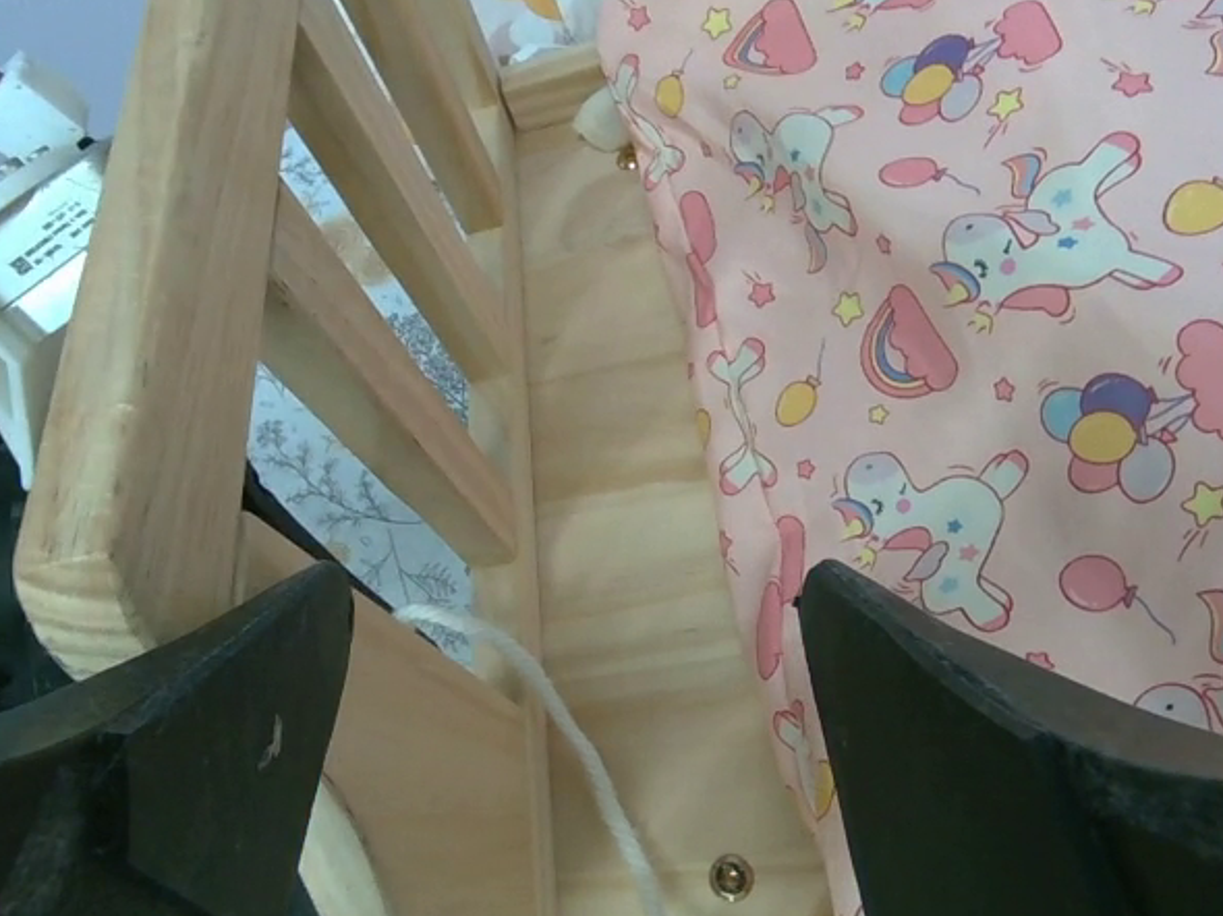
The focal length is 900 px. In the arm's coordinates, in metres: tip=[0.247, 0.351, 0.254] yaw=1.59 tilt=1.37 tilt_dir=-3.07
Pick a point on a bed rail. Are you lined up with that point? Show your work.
Bed rail: pixel (218, 287)
Where the gripper would land if lowered straight down: (714, 750)
Gap right in the image ≈ -0.045 m
Gap up in the image ≈ 0.039 m
Image right, in the arm's axes = (cos(yaw), sin(yaw)) = (cos(1.59), sin(1.59)) = (-0.019, 1.000)
Image up, in the arm's axes = (-sin(yaw), cos(yaw)) = (-1.000, -0.019)
Move = gap right × image right + gap up × image up = -0.045 × (-0.019, 1.000) + 0.039 × (-1.000, -0.019) = (-0.038, -0.046) m
Goal = tip + move = (0.247, 0.351) + (-0.038, -0.046) = (0.209, 0.305) m
Distance to move = √((-0.038)² + (-0.046)²) = 0.060 m
Lined up (within 0.02 m)? 0.060 ≥ 0.02, so no
